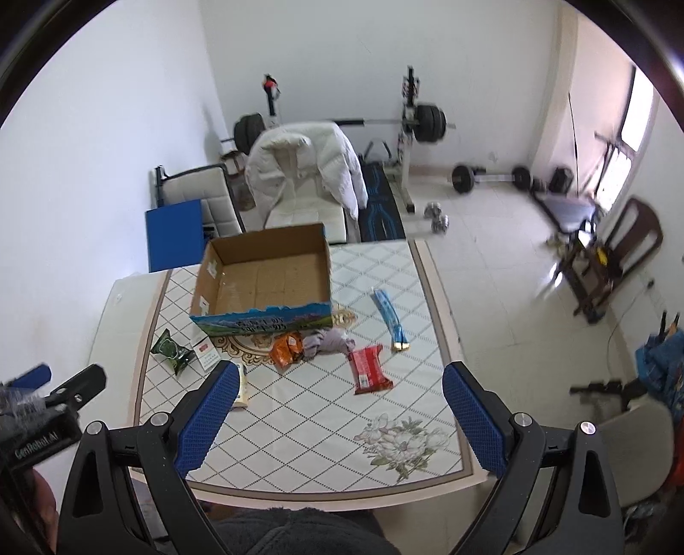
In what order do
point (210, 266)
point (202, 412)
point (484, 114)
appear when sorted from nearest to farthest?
point (202, 412), point (210, 266), point (484, 114)

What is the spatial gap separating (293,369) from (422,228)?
1.574 m

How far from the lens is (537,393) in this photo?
1.074 m

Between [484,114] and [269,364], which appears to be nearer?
[269,364]

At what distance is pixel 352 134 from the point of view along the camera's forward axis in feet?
6.259

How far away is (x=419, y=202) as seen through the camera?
2019mm

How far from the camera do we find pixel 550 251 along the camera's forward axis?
1.669 metres

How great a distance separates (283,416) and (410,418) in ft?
0.883

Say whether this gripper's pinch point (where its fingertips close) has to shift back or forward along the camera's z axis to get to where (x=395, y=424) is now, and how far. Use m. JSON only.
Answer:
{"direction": "forward", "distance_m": 0.359}

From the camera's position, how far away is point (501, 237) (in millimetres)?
1773

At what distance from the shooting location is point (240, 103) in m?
1.623

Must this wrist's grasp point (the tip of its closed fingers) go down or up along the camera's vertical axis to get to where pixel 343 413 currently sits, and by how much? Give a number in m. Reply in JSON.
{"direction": "down", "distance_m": 0.223}

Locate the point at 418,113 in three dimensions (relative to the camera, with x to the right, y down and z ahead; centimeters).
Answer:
(54.2, -121.9, 147.6)

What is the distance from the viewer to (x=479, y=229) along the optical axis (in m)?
1.825

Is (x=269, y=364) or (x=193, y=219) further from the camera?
(x=193, y=219)

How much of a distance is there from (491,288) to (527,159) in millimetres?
1780

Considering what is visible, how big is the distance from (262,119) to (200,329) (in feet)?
5.315

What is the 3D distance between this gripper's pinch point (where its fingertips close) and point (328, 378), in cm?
45.7

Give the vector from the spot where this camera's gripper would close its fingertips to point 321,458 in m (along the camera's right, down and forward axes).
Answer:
(-0.040, 0.307, 0.324)

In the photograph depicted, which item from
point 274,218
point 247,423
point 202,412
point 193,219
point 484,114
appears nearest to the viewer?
point 202,412

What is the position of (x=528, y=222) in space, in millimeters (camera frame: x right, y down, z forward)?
(1688, -597, 1875)

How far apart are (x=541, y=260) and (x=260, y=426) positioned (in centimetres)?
214.4

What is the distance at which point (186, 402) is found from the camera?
8.5cm

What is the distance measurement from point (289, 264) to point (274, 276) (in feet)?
0.173

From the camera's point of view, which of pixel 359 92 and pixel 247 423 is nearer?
pixel 247 423

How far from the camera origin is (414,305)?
2.129ft

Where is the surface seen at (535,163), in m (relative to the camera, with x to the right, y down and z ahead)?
(2.039, -1.310, 1.955)
